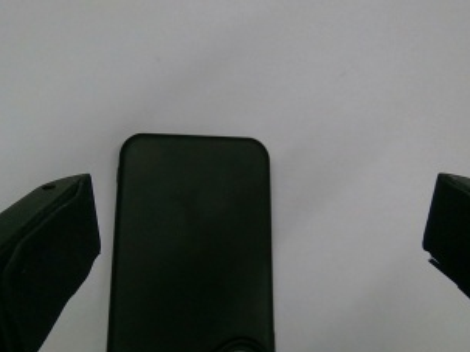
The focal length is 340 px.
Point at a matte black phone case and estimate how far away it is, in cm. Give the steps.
Location: (191, 292)
Endpoints: (114, 253), (270, 253)
Size in the image = 270 - 114 = 156 px
True size ~ 7.7 cm
Distance = focal length * true size / size in the image = 340 * 7.7 / 156 = 16.8 cm
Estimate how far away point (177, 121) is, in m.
0.186
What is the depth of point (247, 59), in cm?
20.1
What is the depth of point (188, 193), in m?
0.171
